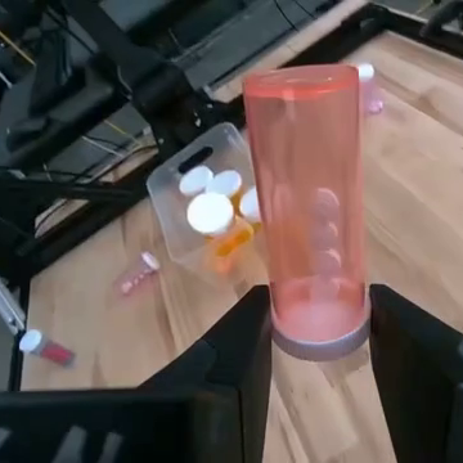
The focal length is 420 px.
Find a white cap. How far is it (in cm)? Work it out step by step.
Position in the image: (208, 207)
Edges: (187, 214), (233, 214)
Size in pixels = 233 − 187 = 46 px
Real size ≈ 4.6 cm
Depth = focal length × real size / size in pixels = 420 × 4.6 / 46 = 42.0 cm
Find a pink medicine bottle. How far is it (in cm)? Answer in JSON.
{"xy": [300, 98], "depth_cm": 8.8}
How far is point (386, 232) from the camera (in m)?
0.44
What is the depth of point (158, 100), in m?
0.61
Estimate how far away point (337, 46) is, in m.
0.69
